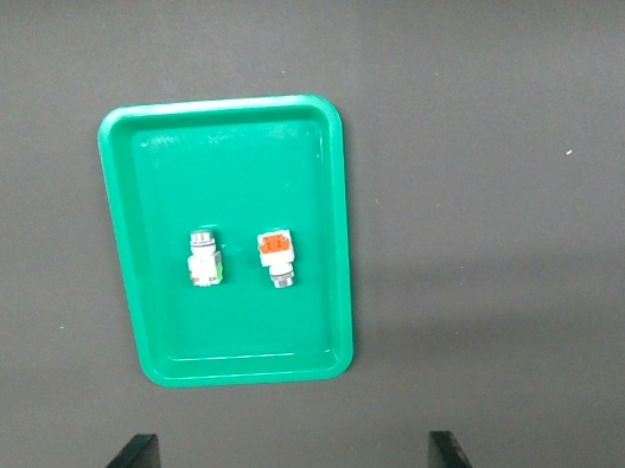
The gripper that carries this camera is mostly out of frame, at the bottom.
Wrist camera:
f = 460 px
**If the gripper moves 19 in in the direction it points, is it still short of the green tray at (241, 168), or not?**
nope

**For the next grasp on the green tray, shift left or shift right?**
left

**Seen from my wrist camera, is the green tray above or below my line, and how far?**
6.6 in up

